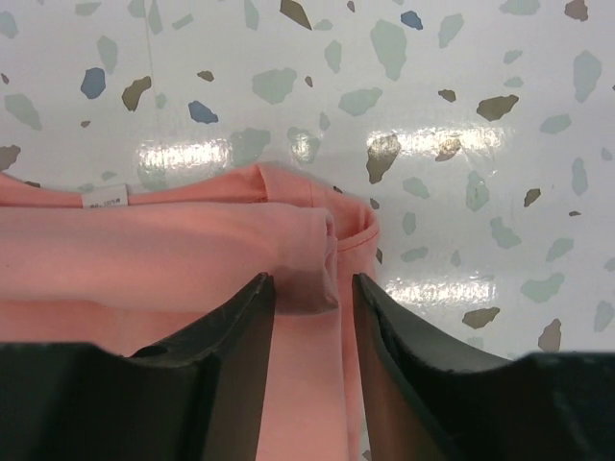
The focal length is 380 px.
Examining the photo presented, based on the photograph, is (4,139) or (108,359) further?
(4,139)

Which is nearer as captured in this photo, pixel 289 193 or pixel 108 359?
pixel 108 359

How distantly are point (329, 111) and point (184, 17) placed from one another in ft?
0.269

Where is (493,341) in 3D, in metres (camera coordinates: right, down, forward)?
(0.097, 0.057, 0.204)

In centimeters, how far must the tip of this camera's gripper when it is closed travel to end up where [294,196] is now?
5.2

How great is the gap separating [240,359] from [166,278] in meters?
0.098

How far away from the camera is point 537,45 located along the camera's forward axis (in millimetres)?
173

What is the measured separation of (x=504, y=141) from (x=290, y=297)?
12.7cm

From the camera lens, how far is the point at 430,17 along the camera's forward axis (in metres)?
0.173

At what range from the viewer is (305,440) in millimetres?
196

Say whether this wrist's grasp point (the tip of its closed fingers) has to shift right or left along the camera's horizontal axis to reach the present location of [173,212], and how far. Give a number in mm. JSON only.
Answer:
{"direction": "left", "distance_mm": 65}

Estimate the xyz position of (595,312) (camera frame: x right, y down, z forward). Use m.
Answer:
(0.148, 0.040, 0.197)

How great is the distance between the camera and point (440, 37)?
0.572 feet

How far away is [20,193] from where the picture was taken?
0.646 ft

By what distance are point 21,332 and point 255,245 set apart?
0.138 meters

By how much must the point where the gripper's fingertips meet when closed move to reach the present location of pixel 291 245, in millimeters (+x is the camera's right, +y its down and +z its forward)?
(-9, -14, 15)

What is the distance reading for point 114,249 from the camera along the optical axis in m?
0.170

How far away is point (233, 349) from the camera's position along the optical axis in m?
0.078

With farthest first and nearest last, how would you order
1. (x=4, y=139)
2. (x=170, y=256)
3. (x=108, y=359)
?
(x=4, y=139)
(x=170, y=256)
(x=108, y=359)

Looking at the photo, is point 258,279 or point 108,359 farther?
point 258,279

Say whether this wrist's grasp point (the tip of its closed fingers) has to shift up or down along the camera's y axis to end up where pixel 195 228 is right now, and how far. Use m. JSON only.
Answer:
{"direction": "up", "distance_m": 0.022}

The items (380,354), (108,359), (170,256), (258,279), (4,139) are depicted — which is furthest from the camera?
(4,139)

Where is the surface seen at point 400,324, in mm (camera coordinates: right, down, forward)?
(21, 21, 92)

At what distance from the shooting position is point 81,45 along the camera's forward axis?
184 mm

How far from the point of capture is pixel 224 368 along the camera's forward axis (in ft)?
0.230

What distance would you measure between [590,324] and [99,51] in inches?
11.35

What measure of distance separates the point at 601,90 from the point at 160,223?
215 millimetres
